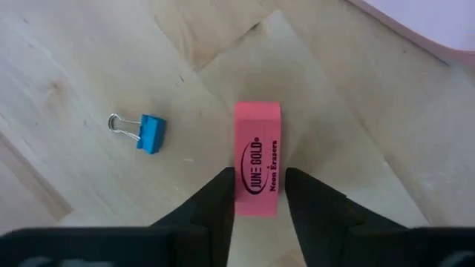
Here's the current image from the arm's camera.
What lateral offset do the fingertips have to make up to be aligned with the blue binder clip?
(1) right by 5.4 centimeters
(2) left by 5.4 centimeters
2
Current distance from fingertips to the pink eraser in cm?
1.3 centimeters.
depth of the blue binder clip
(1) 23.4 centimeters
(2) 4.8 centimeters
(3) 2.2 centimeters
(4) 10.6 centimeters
4
